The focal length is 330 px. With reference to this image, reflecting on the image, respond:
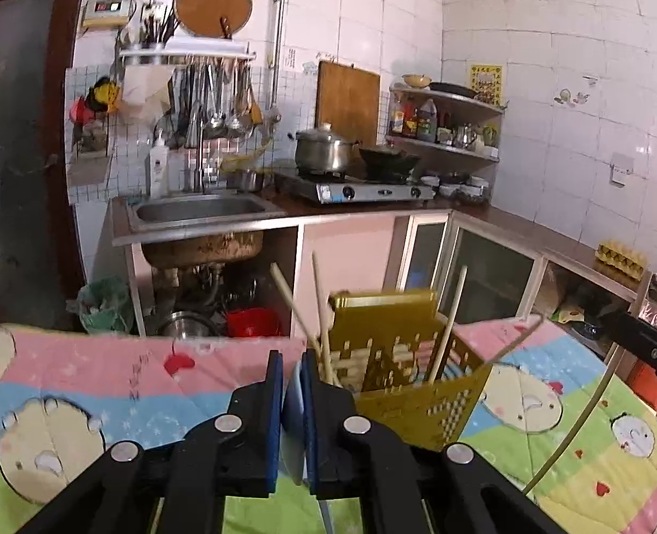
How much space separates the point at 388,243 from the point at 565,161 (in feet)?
4.06

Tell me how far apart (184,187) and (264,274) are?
531mm

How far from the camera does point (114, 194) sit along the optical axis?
1.19 metres

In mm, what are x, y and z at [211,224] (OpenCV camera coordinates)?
(-343, -127, 937)

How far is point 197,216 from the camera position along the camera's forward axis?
103.5 centimetres

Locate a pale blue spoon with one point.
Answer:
[294,421]

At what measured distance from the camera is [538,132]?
1.61 metres

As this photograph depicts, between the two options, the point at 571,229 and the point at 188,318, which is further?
the point at 571,229

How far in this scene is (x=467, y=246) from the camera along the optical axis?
5.279 ft

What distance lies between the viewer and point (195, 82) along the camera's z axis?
114.9 cm

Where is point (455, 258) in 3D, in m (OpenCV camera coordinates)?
(0.678, -0.046, 1.680)

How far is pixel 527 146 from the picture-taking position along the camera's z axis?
169.4cm

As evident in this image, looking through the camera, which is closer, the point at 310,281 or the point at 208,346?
the point at 208,346

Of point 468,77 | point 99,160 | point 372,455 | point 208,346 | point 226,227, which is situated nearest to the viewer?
point 372,455

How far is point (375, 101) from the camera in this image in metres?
1.79

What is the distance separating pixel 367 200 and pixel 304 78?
0.75 meters

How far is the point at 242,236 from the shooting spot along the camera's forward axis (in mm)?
1095

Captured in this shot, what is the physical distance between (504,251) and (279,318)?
1090 millimetres
